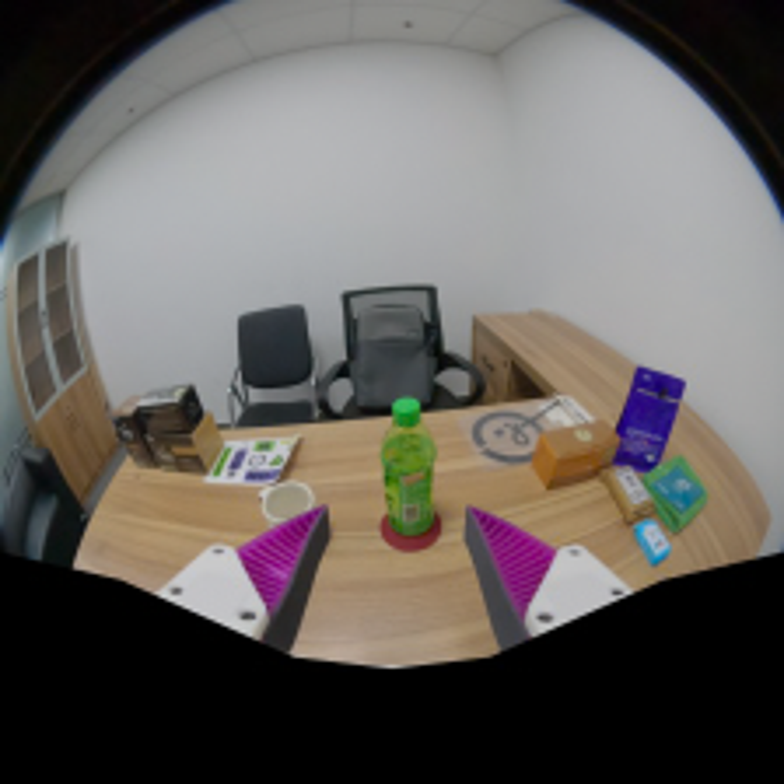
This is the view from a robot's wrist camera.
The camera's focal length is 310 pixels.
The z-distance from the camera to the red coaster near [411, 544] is 38 cm.
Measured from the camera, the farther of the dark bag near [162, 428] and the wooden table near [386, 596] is the dark bag.
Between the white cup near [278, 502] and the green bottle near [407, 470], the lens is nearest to the green bottle.
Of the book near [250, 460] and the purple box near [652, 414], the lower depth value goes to the purple box.
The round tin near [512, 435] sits 57 cm from the camera.
